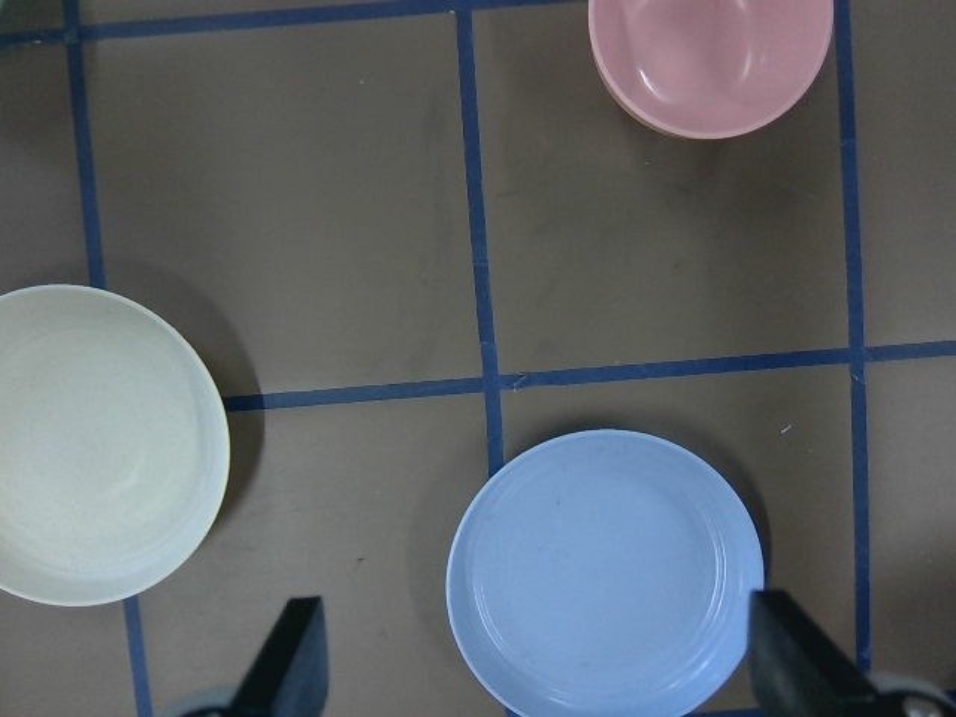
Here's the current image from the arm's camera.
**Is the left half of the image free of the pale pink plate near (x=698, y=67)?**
yes

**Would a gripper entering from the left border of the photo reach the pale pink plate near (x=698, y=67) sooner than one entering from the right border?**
no

